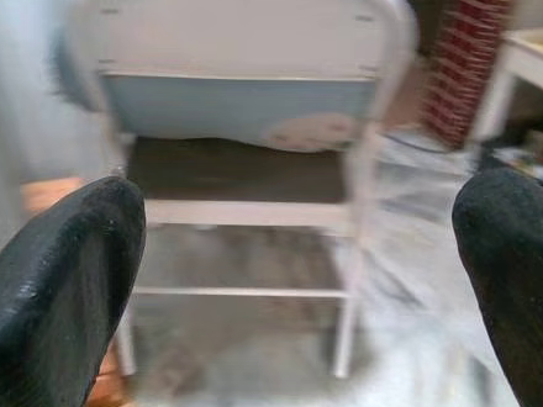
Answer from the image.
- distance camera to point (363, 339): 101.7cm
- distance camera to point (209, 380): 92.8cm
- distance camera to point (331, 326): 103.6cm
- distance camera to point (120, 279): 8.6cm
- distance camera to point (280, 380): 93.9cm
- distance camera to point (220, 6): 53.3cm
